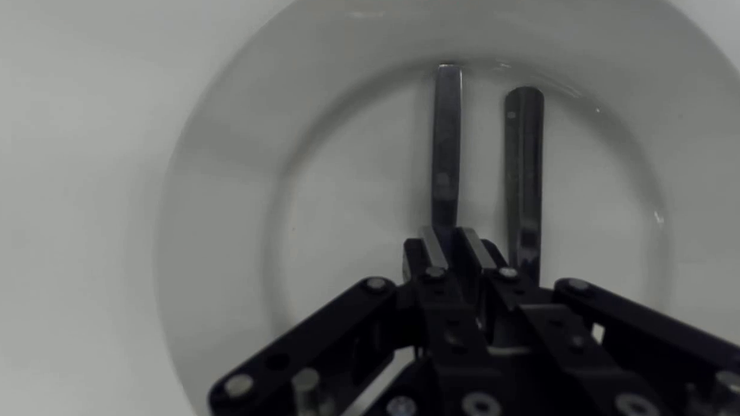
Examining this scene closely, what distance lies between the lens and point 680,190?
0.192m

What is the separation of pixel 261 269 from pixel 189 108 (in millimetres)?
82

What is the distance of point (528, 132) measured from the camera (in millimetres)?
180

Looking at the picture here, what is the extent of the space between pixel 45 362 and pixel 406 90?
0.212 m

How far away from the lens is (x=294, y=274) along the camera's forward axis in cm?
18.7

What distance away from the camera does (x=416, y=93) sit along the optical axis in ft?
0.613

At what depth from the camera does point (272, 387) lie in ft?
0.269

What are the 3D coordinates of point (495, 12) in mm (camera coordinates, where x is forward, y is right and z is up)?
(177, 54, 85)

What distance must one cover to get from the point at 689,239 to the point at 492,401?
0.585ft

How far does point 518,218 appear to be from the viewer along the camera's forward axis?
0.180 metres

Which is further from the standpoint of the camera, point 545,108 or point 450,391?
point 545,108

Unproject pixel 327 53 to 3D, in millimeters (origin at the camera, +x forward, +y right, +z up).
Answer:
(180, -19, 69)

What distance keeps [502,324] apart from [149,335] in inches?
6.43

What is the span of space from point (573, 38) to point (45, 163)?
0.248m

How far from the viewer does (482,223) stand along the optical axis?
0.188 metres

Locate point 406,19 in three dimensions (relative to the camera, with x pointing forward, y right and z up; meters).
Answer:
(0.177, 0.016, 0.082)

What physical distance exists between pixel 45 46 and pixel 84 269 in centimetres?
10.5

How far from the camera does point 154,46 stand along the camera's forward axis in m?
0.186

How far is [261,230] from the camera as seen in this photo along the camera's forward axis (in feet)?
0.602

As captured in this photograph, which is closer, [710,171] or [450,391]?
[450,391]
